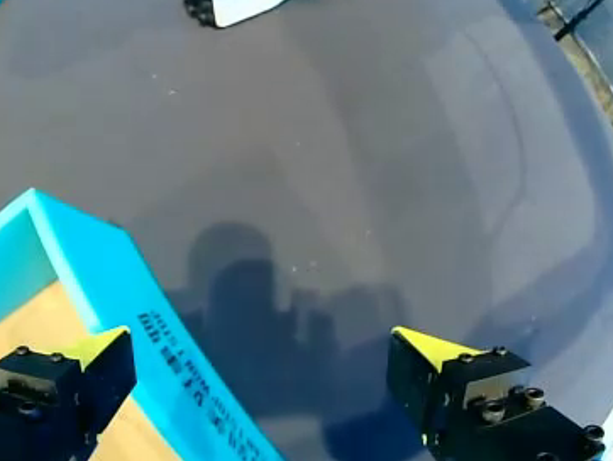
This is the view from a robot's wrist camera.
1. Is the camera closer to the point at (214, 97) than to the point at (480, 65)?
Yes
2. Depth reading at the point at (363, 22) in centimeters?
Around 34.8 centimeters
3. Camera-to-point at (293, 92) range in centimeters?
Around 32.2 centimeters
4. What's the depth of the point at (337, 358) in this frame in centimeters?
Around 29.3 centimeters
